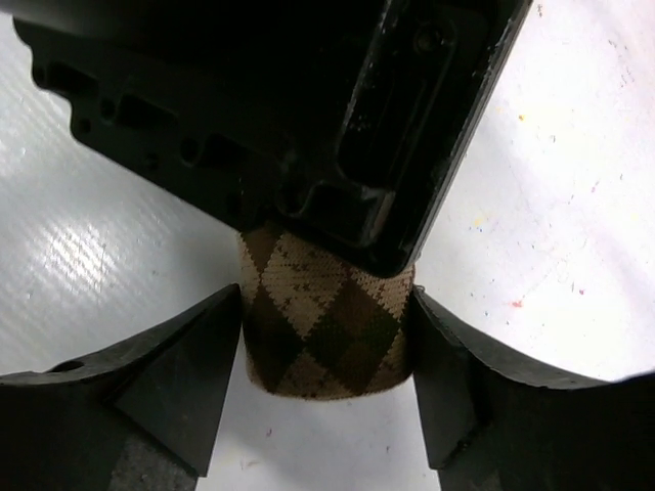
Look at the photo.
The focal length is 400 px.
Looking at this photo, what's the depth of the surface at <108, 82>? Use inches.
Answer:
About 2.7 inches.
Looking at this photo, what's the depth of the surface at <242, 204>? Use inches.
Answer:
About 2.6 inches.
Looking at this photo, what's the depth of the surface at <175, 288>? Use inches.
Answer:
About 6.2 inches.
